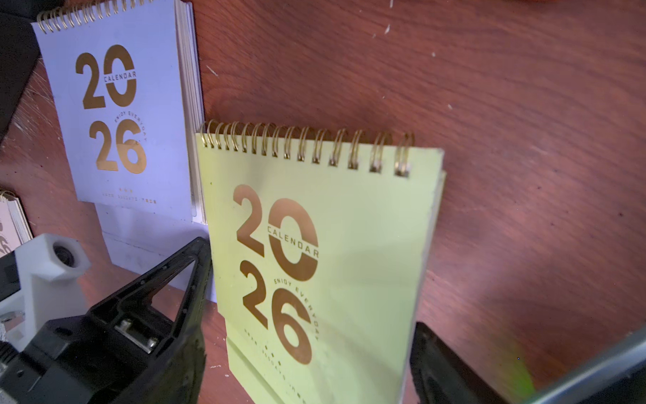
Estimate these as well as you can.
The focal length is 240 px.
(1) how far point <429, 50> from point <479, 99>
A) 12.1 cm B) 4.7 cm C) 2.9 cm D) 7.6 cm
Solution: C) 2.9 cm
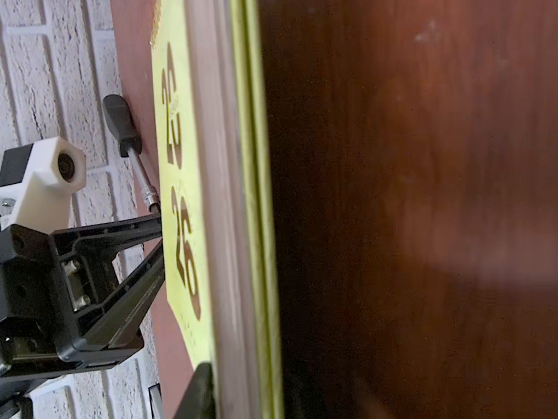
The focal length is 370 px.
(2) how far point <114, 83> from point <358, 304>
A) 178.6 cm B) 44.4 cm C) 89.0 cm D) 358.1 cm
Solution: B) 44.4 cm
